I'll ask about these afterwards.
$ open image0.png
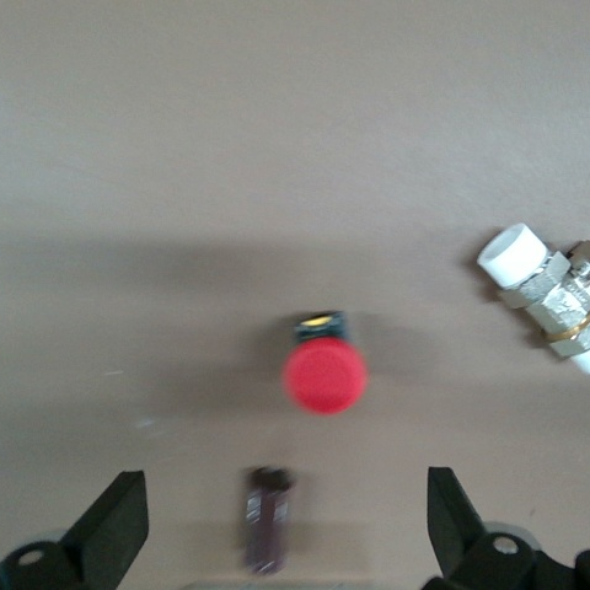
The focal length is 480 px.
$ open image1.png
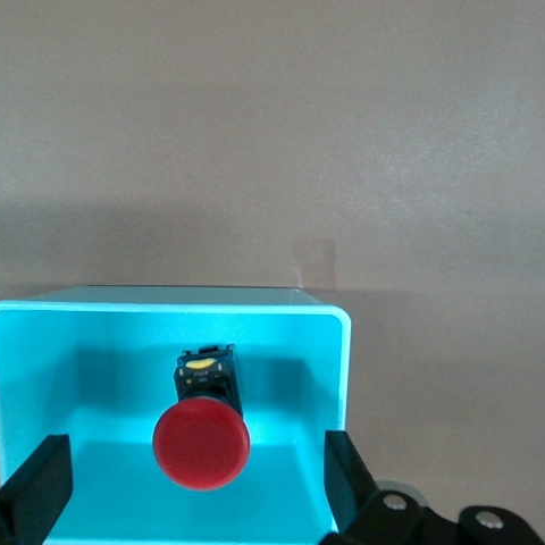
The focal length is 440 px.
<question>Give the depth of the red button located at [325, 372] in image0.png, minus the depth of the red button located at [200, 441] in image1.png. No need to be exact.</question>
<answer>6 cm.</answer>
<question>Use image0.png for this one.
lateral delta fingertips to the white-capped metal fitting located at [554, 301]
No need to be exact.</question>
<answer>14 cm right.</answer>
